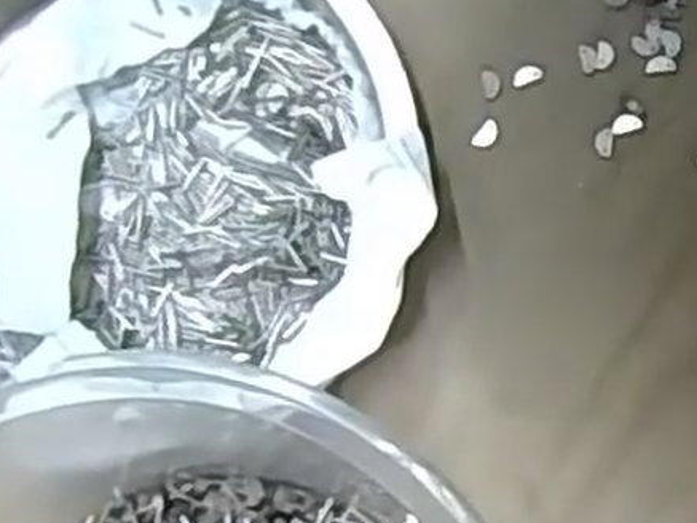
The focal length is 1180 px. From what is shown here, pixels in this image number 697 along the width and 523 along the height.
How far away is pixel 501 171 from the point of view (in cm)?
26.2

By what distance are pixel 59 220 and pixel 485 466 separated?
0.110 metres

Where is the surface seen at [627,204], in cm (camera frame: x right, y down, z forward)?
(6.1, -1.2, 25.5)

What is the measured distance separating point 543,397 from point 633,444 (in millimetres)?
21

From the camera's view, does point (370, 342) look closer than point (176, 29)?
Yes

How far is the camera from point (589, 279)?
253 mm

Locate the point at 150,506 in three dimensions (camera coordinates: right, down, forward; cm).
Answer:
(-4.1, 5.1, 25.4)

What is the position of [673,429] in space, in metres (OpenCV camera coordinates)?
(0.068, 0.036, 0.243)

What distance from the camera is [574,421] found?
247mm

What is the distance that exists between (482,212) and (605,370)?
0.044m

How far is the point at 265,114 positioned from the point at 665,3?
9.5 cm

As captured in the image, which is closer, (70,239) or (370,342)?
(370,342)

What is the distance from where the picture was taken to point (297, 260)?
0.888 feet

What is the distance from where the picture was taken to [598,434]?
24.5 cm

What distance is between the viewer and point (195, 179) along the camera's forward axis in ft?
0.919

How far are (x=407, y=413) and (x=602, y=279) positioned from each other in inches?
2.03

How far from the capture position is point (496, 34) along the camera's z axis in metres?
0.266

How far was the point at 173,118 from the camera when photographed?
0.282 metres

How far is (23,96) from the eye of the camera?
0.920 ft

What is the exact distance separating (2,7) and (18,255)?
0.057 m
